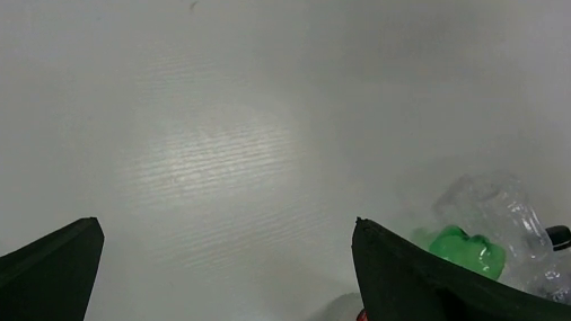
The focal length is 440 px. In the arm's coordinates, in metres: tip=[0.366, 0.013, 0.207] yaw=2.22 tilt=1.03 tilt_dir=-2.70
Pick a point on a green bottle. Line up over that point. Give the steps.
Green bottle: pixel (475, 252)
Where the gripper would land: (145, 231)
Offset right in the picture ≈ 0.283 m
Offset up in the picture ≈ -0.020 m
Picture right, in the arm's axes = (cos(yaw), sin(yaw)) = (cos(2.22), sin(2.22)) = (-0.605, 0.797)
Picture up, in the arm's axes = (-sin(yaw), cos(yaw)) = (-0.797, -0.605)
Move = offset right * picture right + offset up * picture up = 0.283 * (-0.605, 0.797) + (-0.020) * (-0.797, -0.605) = (-0.155, 0.238) m
New position = tip + move = (0.366, 0.013) + (-0.155, 0.238) = (0.211, 0.251) m
Distance to move = sqrt((-0.155)^2 + 0.238^2) = 0.284 m
Lined up before moving (within 0.02 m)? 0.284 >= 0.02, so no
